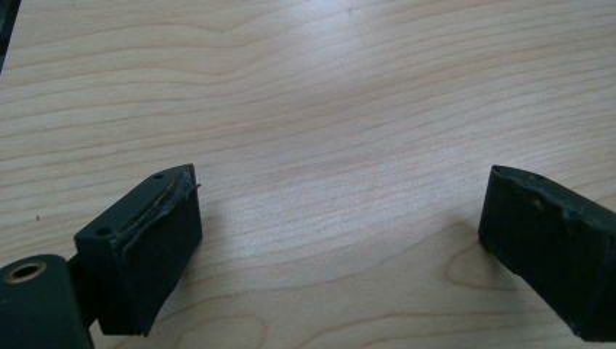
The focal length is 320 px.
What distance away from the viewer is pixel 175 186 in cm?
7.9

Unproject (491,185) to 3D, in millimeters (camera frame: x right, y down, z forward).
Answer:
(49, 3, 84)

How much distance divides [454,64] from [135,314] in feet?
0.454

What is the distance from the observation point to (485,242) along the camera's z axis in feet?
0.320

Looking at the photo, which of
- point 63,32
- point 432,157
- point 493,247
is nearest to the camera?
point 493,247

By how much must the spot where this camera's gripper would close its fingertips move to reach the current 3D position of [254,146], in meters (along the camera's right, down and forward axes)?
(-0.029, -0.018, 0.002)

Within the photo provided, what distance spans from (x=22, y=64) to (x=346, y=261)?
0.158 meters

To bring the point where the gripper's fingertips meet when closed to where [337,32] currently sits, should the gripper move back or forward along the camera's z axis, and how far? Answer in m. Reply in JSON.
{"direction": "forward", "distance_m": 0.026}

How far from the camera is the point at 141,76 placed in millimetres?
130

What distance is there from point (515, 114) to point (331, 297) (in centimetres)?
9.7

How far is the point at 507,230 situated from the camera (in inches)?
3.12

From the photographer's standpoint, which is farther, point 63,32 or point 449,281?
point 63,32

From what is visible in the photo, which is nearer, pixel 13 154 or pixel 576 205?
pixel 576 205

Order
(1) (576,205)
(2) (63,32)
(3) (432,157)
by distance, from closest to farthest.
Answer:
(1) (576,205), (3) (432,157), (2) (63,32)

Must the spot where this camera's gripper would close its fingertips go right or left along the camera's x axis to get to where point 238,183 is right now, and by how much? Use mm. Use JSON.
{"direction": "left", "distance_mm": 33}

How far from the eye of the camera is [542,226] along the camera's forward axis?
0.069 m

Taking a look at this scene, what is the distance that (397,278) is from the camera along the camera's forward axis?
0.095 metres

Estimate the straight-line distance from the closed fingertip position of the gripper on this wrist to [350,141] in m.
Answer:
0.020

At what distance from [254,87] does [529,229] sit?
0.102m

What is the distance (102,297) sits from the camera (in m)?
0.062

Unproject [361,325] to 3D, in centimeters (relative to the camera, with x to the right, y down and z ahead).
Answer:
(1.5, 4.3, 9.0)

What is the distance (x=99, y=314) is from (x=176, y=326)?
32mm

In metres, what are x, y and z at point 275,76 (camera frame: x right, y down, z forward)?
(-0.014, -0.040, 0.129)

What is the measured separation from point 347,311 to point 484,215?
4.8cm

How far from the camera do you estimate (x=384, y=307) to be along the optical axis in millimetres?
92

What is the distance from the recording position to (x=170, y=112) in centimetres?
12.2

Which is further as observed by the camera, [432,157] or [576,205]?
[432,157]
